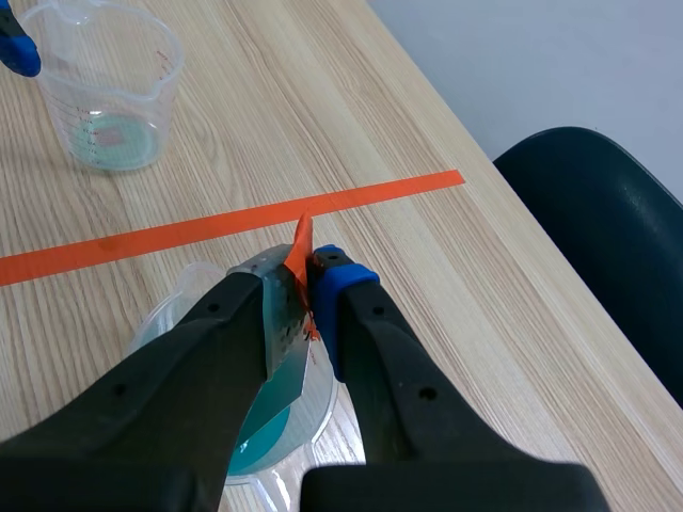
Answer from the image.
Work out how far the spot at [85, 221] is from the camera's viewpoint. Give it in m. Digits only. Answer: 0.286
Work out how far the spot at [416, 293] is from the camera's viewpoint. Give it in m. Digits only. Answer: 0.357
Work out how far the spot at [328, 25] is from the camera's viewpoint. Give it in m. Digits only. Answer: 0.533
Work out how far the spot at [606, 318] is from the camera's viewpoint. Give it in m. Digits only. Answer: 0.432
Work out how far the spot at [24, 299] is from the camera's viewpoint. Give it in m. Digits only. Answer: 0.248
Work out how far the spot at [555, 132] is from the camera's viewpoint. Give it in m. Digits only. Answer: 0.496
